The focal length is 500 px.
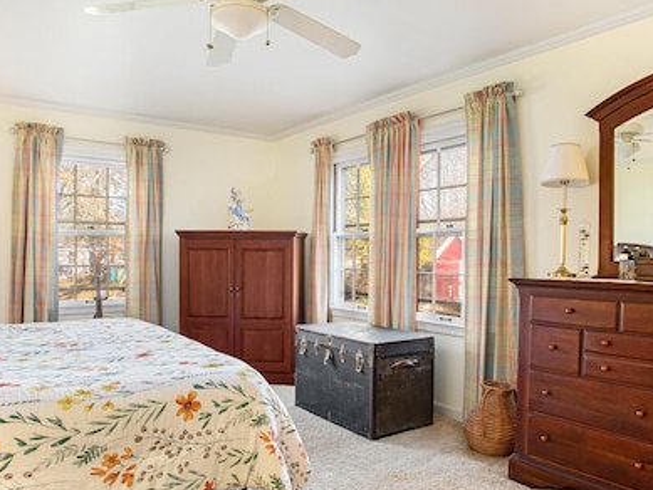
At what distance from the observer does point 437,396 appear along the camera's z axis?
3.78m

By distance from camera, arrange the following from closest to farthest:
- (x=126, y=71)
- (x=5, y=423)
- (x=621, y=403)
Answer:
1. (x=5, y=423)
2. (x=621, y=403)
3. (x=126, y=71)

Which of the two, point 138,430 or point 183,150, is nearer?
point 138,430

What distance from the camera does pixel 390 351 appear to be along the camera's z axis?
10.9ft

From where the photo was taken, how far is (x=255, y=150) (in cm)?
565

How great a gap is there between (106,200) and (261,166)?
1672mm

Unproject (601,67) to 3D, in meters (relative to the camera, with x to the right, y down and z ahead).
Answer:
(1.59, -1.02, 2.90)

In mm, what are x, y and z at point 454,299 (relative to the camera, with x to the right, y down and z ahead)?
(988, 427, 3827)

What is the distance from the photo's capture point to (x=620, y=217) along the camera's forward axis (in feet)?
8.98

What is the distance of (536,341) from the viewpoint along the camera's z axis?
101 inches

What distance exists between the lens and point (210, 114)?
484 cm

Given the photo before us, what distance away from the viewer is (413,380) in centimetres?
344

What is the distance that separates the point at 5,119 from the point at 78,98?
66 cm

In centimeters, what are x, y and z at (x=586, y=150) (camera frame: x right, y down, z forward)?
(153, -56, 294)

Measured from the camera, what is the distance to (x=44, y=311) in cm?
425

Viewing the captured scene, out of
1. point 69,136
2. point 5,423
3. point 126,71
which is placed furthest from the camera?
point 69,136

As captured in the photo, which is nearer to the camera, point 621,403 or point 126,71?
point 621,403

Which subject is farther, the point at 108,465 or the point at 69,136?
the point at 69,136

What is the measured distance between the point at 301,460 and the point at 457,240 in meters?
2.27

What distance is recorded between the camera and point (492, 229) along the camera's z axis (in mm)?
3327

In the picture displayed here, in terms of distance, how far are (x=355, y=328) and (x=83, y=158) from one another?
2.98 meters

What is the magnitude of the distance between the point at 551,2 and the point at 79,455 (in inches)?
116

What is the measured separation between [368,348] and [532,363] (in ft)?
3.47
